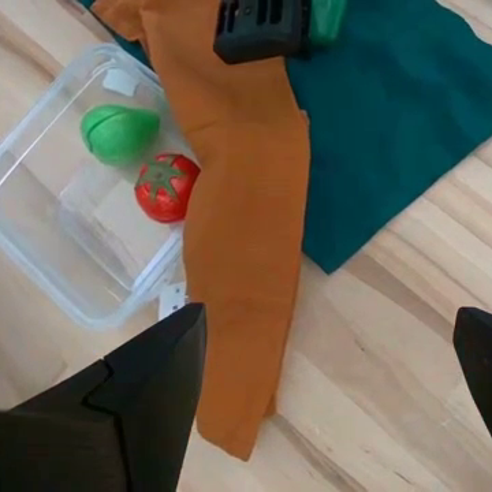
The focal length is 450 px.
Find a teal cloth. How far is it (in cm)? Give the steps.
Pixel: (409, 93)
Edges: (322, 52), (432, 182)
Span in pixels = sqrt((432 - 322)**2 + (182 - 52)**2) = 170 px
Real span ~ 14.8 cm
Distance = focal length * real span / span in pixels = 450 * 14.8 / 170 = 39.2 cm
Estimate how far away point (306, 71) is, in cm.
38.3
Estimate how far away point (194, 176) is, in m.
0.33
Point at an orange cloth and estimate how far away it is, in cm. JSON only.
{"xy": [242, 122], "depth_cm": 29.9}
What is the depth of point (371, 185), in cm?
35.7
